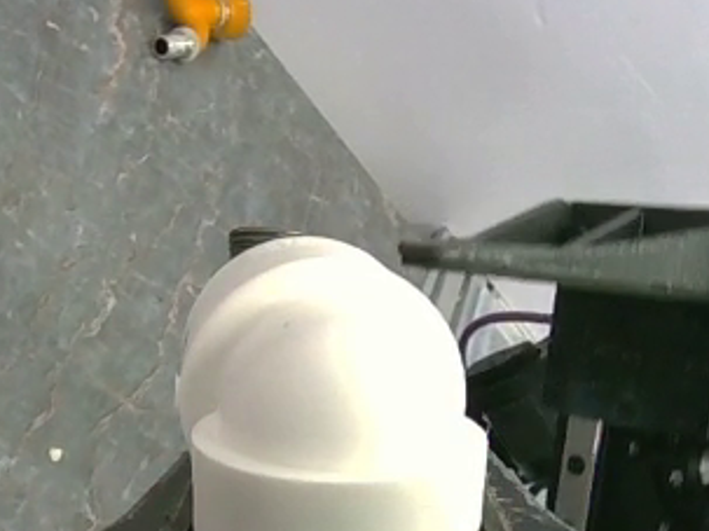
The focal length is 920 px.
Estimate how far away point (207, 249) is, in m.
0.581
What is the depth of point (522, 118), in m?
0.802
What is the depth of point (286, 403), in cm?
9.9
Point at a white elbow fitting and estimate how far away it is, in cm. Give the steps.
Pixel: (340, 459)
Edge pixels: (194, 502), (484, 482)
Apparent size = √((484 - 194)² + (502 - 482)²) = 291 px
True size ≈ 3.3 cm
Depth = focal length × true size / apparent size = 920 × 3.3 / 291 = 10.4 cm
